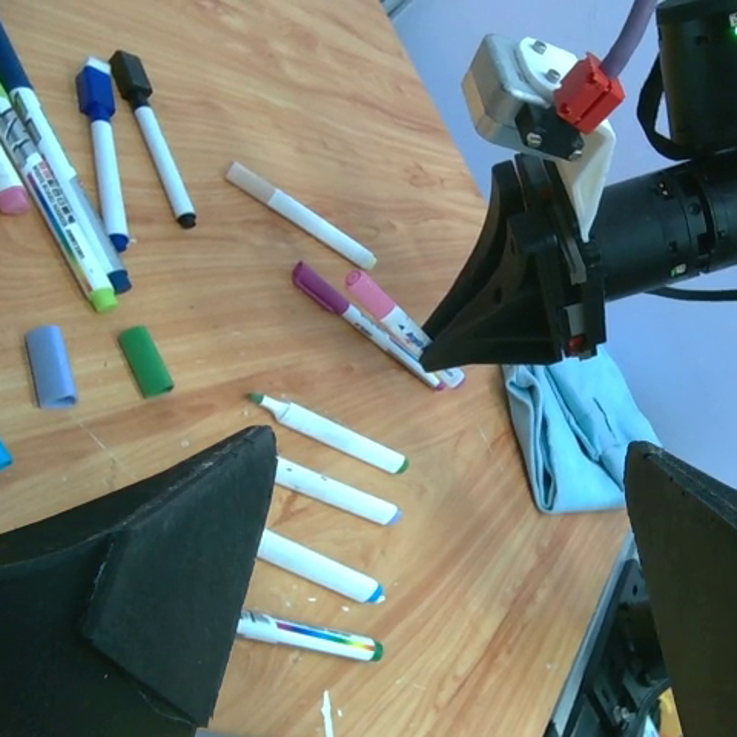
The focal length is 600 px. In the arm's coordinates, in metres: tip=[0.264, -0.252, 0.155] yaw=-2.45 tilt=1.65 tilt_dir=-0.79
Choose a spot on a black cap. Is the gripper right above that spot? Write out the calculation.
Black cap: at (131, 80)
Spot straight below the gripper: (139, 611)
Error right in the picture ≈ -0.123 m
Error up in the picture ≈ 0.238 m
Picture right, in the arm's axes = (cos(yaw), sin(yaw)) = (cos(-2.45), sin(-2.45)) = (-0.770, -0.638)
Picture up, in the arm's axes = (-sin(yaw), cos(yaw)) = (0.638, -0.770)
Move = error right × picture right + error up × picture up = -0.123 × (-0.770, -0.638) + 0.238 × (0.638, -0.770) = (0.247, -0.105) m
New position = tip + move = (0.264, -0.252) + (0.247, -0.105) = (0.511, -0.357) m
Distance to move = √(0.247² + (-0.105)²) = 0.268 m
Lined up (within 0.02 m)? 0.268 ≥ 0.02, so no
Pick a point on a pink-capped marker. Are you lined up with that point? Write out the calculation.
Pink-capped marker: at (306, 277)
Spot straight below the gripper: (139, 611)
Error right in the picture ≈ 0.013 m
Error up in the picture ≈ 0.214 m
Picture right, in the arm's axes = (cos(yaw), sin(yaw)) = (cos(-2.45), sin(-2.45)) = (-0.770, -0.638)
Picture up, in the arm's axes = (-sin(yaw), cos(yaw)) = (0.638, -0.770)
Move = error right × picture right + error up × picture up = 0.013 × (-0.770, -0.638) + 0.214 × (0.638, -0.770) = (0.127, -0.173) m
New position = tip + move = (0.264, -0.252) + (0.127, -0.173) = (0.391, -0.425) m
Distance to move = √(0.127² + (-0.173)²) = 0.215 m
Lined up (within 0.02 m)? 0.215 ≥ 0.02, so no
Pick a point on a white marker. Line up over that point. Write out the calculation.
White marker: at (251, 183)
Spot straight below the gripper: (139, 611)
Error right in the picture ≈ -0.044 m (measured in the arm's xy plane; from this camera angle, the point appears right of the landing spot)
Error up in the picture ≈ 0.251 m
Picture right, in the arm's axes = (cos(yaw), sin(yaw)) = (cos(-2.45), sin(-2.45)) = (-0.770, -0.638)
Picture up, in the arm's axes = (-sin(yaw), cos(yaw)) = (0.638, -0.770)
Move = error right × picture right + error up × picture up = -0.044 × (-0.770, -0.638) + 0.251 × (0.638, -0.770) = (0.194, -0.165) m
New position = tip + move = (0.264, -0.252) + (0.194, -0.165) = (0.458, -0.417) m
Distance to move = √(0.194² + (-0.165)²) = 0.255 m
Already lined up (within 0.02 m)? 0.255 ≥ 0.02, so no
